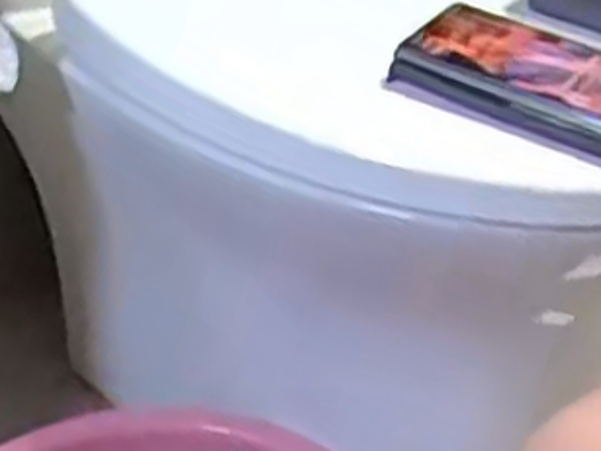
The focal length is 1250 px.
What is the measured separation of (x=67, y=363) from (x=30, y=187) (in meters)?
0.162

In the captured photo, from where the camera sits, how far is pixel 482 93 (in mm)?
726

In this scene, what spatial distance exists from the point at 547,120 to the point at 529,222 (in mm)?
59

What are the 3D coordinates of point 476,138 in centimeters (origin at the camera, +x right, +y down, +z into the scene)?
(10.3, -5.1, 73.8)

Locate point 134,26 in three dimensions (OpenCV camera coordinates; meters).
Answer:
(-0.144, -0.172, 1.077)

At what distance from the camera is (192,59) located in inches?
43.46

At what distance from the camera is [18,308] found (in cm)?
110.6

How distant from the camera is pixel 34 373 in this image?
3.663 feet

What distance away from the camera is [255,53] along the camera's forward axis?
43.18 inches

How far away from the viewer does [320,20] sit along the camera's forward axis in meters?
1.083

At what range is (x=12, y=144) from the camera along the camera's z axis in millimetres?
1090

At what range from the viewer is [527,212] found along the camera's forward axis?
2.283 feet

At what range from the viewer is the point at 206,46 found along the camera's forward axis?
109.5 cm

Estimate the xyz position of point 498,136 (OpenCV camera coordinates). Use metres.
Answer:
(0.113, -0.051, 0.725)

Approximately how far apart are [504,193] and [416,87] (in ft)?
0.325

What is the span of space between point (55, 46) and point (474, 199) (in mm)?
367
